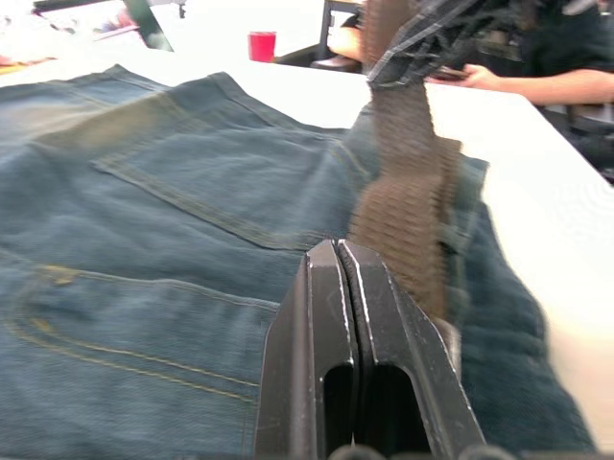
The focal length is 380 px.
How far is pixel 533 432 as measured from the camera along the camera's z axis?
130 millimetres

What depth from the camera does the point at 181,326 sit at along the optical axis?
0.486 ft

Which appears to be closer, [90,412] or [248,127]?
[90,412]

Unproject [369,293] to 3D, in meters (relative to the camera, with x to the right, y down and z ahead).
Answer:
(0.011, 0.012, 0.069)

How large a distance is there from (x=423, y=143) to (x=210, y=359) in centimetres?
14.8

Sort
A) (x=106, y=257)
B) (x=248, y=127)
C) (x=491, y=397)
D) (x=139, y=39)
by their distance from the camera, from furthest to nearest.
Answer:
(x=139, y=39) > (x=248, y=127) > (x=106, y=257) > (x=491, y=397)

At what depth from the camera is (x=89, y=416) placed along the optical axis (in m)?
0.12

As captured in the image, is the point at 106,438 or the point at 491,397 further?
the point at 491,397

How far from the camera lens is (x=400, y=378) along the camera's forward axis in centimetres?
5.7

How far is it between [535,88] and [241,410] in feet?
3.16

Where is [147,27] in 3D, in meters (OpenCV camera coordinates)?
(-0.371, -0.473, 0.869)

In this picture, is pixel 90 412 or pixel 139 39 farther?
pixel 139 39

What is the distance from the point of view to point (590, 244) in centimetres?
23.9

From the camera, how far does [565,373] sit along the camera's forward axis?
16.0cm

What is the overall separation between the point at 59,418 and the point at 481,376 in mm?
149

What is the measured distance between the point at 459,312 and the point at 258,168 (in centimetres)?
16.6

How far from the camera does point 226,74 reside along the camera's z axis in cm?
37.4

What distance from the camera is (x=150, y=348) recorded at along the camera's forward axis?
0.458 ft

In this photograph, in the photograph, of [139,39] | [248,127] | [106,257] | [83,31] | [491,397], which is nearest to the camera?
[491,397]

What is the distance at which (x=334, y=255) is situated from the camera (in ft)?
0.27

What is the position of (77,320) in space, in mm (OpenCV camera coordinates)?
(-91, 36, 148)

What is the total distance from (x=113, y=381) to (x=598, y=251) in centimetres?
27.1

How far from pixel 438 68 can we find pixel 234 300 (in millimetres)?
150
